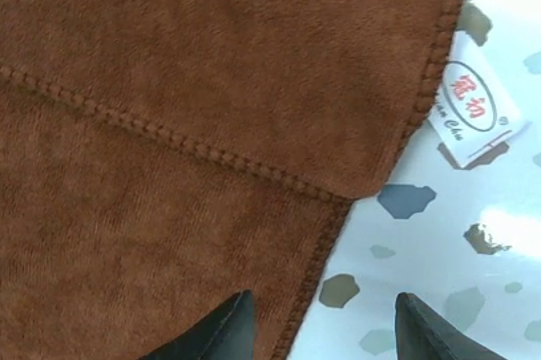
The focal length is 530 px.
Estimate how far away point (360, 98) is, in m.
0.159
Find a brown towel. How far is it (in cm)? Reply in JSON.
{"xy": [148, 109], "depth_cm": 17.4}
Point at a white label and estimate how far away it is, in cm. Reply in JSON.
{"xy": [475, 114], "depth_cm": 16.3}
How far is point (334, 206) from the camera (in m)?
0.176
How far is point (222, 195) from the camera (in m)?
0.181
